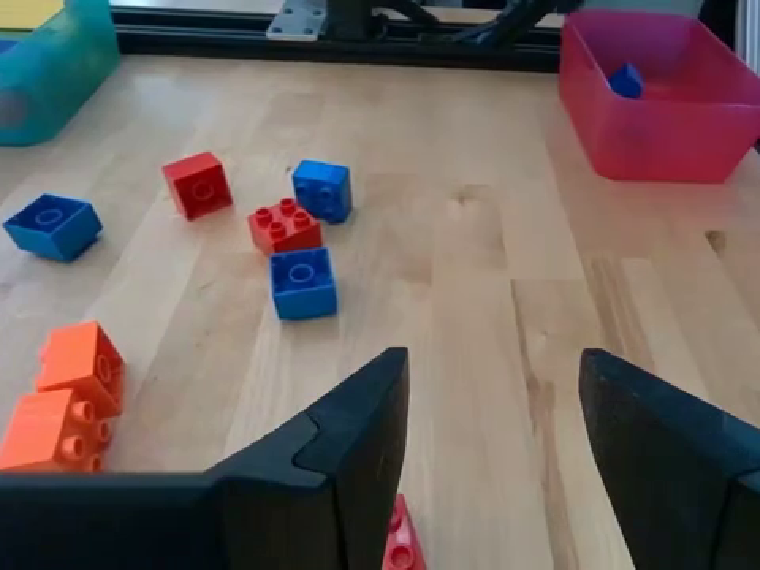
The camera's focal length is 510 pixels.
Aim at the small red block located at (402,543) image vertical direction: down
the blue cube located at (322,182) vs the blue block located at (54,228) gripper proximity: blue cube
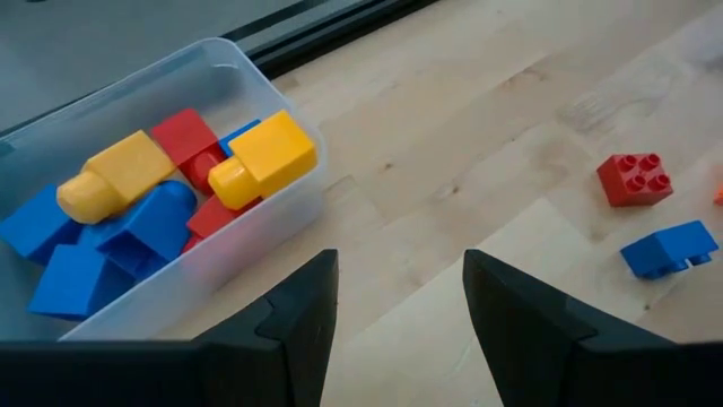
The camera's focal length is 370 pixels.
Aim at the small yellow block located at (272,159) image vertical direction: up
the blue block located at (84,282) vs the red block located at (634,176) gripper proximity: blue block
